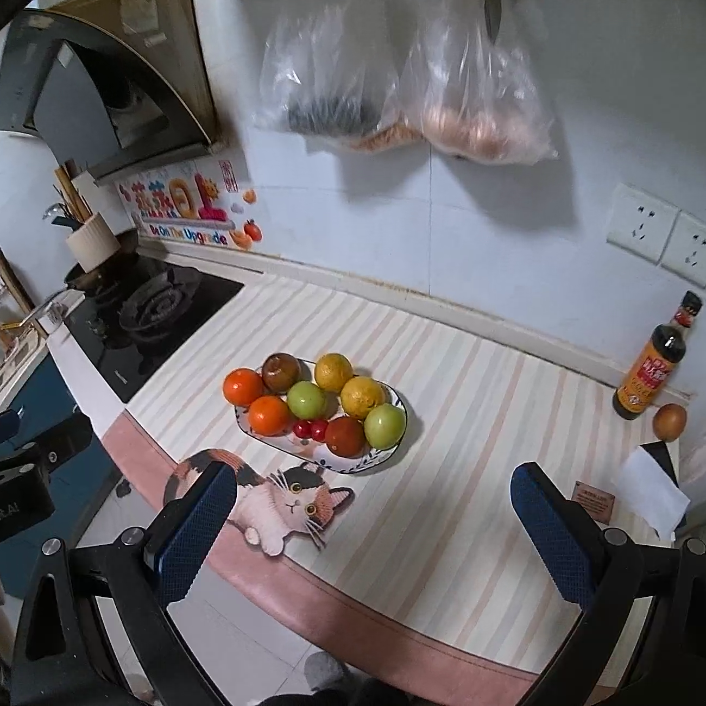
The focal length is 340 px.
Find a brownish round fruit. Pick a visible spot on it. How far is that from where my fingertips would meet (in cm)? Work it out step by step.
Where the fingertips would meet: at (375, 461), depth: about 12.9 cm
Brownish round fruit: at (346, 437), depth: about 43.0 cm
Forward = object depth - fingertip depth = 43.0 - 12.9 = 30.1 cm
Right of the fingertips: about -3.5 cm
Down from the fingertips: about 5.2 cm
Total distance = sqrt(forward^2 + right^2 + down^2) = sqrt(30.1^2 + (-3.5)^2 + 5.2^2) = 30.7 cm
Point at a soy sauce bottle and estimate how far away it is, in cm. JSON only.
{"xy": [629, 403], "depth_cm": 43.0}
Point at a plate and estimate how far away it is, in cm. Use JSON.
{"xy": [307, 449], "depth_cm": 46.7}
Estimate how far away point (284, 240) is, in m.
0.697
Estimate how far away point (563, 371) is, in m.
0.533
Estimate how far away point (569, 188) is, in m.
0.334
